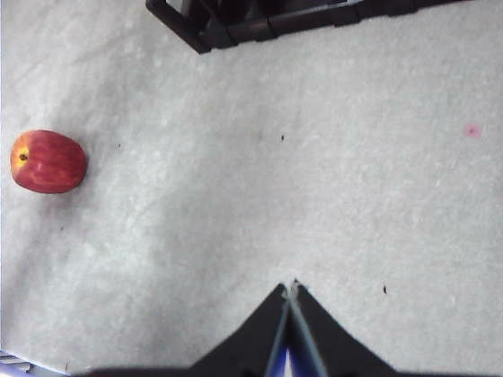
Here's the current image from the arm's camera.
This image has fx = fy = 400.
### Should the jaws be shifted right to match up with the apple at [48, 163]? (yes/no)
No

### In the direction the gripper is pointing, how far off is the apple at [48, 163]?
31.6 cm

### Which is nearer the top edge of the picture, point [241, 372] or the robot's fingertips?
The robot's fingertips

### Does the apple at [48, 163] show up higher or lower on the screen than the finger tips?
Higher

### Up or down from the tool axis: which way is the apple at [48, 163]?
Down

